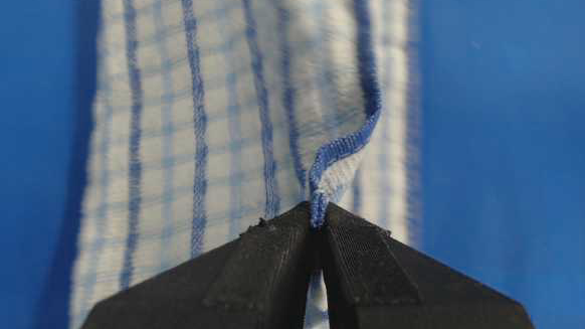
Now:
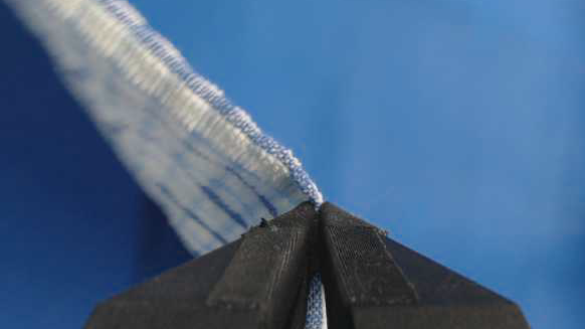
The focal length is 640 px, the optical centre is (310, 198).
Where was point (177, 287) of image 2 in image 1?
on the gripper
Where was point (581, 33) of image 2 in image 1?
out of view
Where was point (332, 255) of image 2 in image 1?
on the gripper
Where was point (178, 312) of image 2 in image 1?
on the gripper
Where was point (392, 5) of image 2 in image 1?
out of view
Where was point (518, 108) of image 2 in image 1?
out of view
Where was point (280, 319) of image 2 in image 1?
on the gripper
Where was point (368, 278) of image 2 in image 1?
on the gripper
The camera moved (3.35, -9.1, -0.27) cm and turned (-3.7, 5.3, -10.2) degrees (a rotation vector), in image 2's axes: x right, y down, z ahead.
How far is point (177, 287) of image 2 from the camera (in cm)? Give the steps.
In image 1: it moves with the camera, so can't triangulate
Depth: about 9.8 cm
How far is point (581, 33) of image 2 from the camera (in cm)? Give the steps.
In image 1: out of view, so can't triangulate
Depth: about 39.4 cm
